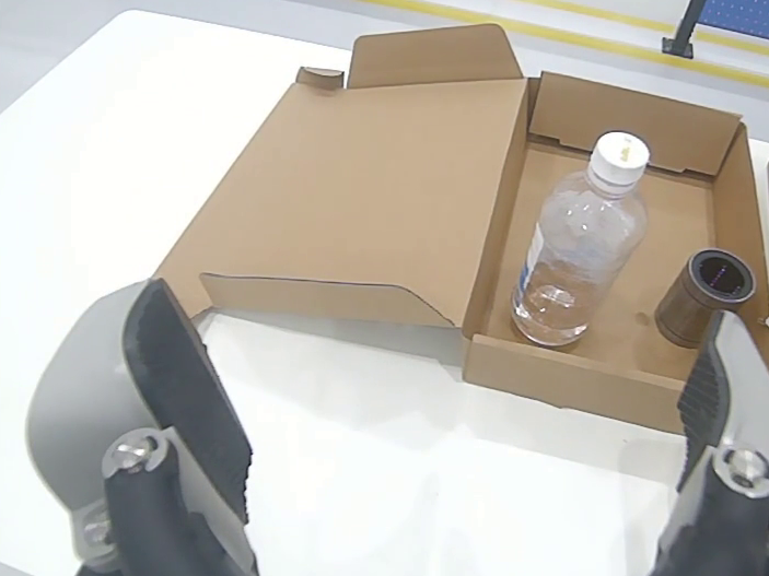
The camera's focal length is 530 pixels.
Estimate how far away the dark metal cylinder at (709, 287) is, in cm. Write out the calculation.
Actual size ≈ 8.3 cm
Edge pixels: (660, 332), (741, 260)
Size in pixels = √((741 - 660)² + (332 - 260)²) = 108 px
Depth = focal length · actual size / size in pixels = 530 · 8.3 / 108 = 40.7 cm
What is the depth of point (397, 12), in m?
2.255
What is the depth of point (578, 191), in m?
0.315
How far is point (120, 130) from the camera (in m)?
0.543
